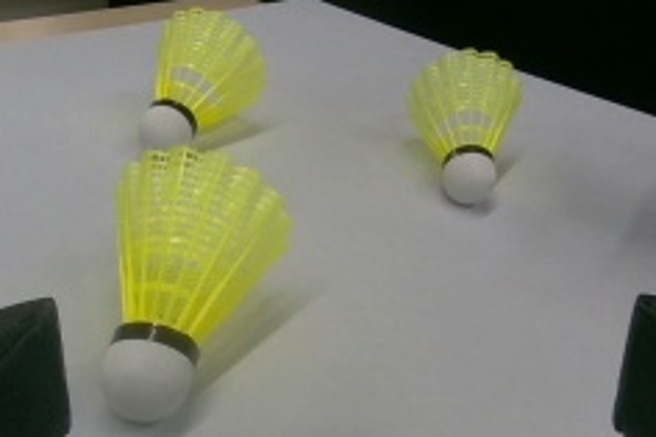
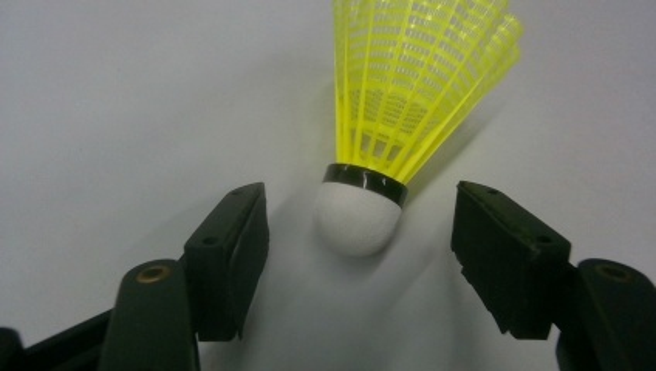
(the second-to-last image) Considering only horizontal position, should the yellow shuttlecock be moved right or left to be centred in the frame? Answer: Left
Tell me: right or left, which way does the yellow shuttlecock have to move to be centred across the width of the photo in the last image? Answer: Left
